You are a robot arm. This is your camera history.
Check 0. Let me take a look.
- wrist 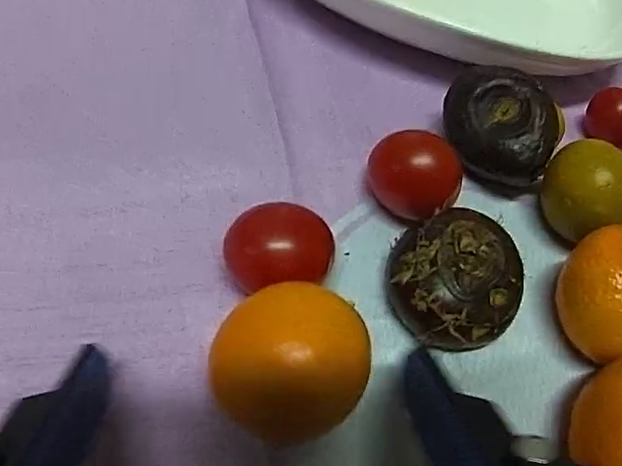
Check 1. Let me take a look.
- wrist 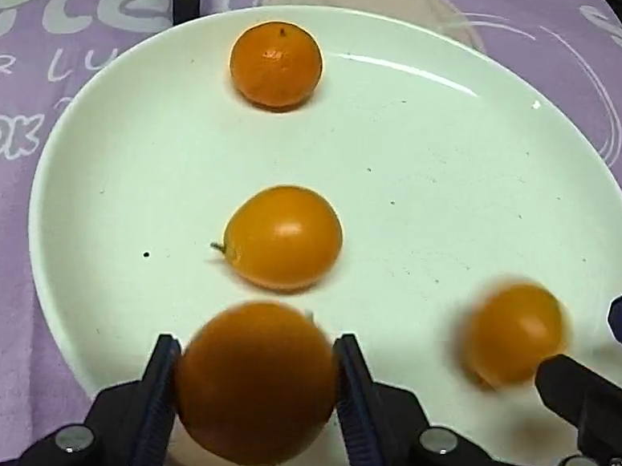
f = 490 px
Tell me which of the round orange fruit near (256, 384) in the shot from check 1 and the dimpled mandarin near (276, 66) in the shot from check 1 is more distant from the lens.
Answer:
dimpled mandarin
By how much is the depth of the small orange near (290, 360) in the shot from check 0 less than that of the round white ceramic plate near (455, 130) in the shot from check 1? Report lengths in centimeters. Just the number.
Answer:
14.2
